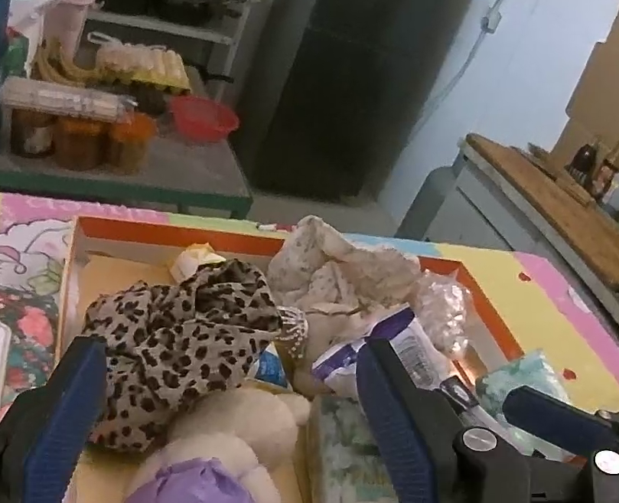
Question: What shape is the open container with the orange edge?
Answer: It is rectangular, with low straight sides.

Question: What depth does the camera see the purple dress at (202, 494) at? Give it in mm.
Answer: 138 millimetres

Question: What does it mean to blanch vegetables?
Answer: Boil briefly, then cool in ice water

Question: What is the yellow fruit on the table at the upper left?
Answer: Bananas

Question: what's the real distance the pale dotted cloth at (343, 269) to the orange-rimmed tray at (486, 314)
Give it in mm.
Answer: 140 millimetres

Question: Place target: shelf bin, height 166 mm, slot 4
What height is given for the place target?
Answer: The height given for the place target is 166 mm.

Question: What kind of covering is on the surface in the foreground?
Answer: A colorful patterned cloth or sheet

